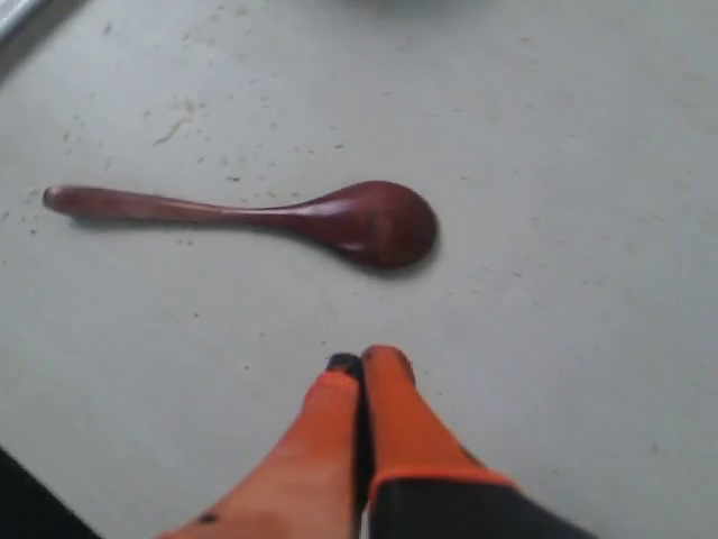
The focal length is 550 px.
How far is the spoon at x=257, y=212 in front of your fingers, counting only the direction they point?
14.8 cm

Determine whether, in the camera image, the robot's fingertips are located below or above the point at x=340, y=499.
above

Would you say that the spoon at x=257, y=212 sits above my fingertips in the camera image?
yes

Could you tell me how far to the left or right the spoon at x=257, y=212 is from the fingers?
4.7 cm left

